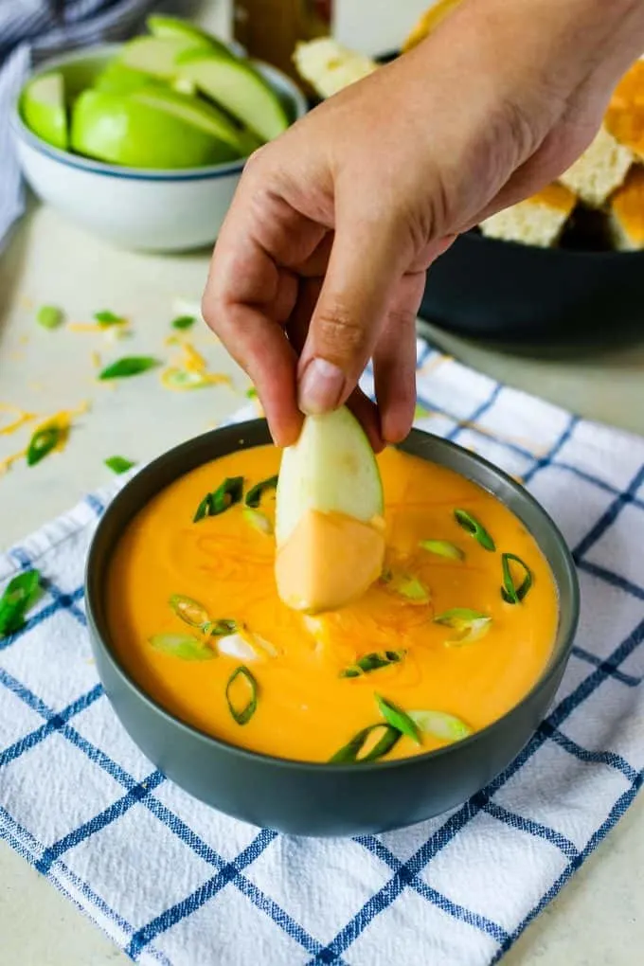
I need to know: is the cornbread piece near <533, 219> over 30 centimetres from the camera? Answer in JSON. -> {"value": true}
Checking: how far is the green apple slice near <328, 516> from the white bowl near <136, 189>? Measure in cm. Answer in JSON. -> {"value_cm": 26.7}
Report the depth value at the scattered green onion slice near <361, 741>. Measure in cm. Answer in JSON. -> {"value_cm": 47.6}
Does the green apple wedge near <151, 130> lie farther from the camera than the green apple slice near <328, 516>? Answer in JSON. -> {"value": true}
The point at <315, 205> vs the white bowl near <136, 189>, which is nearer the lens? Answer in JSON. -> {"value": "point at <315, 205>"}
